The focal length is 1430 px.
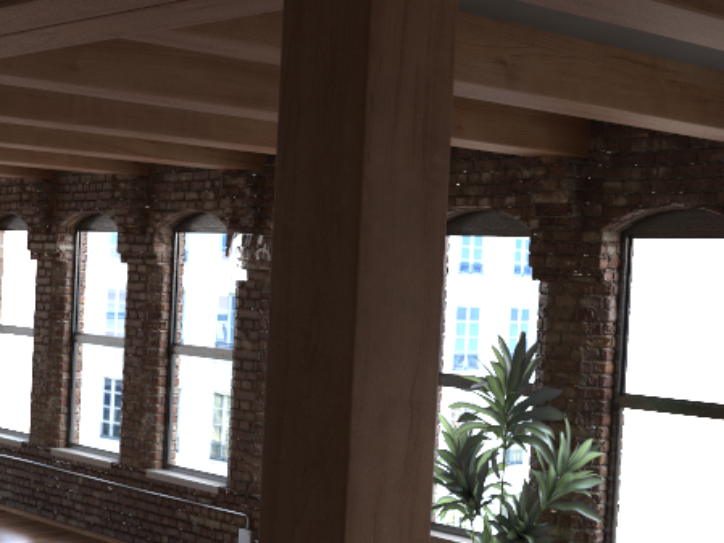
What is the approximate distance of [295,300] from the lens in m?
3.32

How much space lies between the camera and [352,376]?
3.18 metres

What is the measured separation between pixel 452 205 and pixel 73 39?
4977mm

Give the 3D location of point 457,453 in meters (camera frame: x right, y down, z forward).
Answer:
(0.54, 1.04, 8.17)

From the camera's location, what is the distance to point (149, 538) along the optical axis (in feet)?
38.2

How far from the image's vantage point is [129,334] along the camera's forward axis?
11.9 meters

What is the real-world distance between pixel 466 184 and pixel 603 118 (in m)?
2.70

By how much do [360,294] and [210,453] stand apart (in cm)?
838

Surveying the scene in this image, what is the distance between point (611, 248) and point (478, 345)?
4.18ft

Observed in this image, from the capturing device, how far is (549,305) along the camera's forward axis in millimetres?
8824

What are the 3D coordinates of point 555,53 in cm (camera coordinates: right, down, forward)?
(79, -89, 600)

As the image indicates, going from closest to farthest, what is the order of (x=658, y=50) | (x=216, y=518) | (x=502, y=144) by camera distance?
(x=658, y=50)
(x=502, y=144)
(x=216, y=518)

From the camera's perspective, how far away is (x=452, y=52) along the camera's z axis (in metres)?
3.38

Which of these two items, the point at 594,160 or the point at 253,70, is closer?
the point at 253,70

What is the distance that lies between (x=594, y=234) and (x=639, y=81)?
2.23 m

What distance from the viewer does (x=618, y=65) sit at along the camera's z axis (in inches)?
248

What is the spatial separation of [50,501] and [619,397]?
240 inches

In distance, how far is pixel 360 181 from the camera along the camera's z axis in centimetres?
318

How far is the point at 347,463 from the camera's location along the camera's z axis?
318cm

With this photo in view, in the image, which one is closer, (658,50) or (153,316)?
(658,50)

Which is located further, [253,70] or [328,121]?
[253,70]

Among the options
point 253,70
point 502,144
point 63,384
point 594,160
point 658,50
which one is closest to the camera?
point 658,50

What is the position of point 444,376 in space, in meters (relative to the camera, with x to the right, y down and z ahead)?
(0.54, 0.70, 9.61)
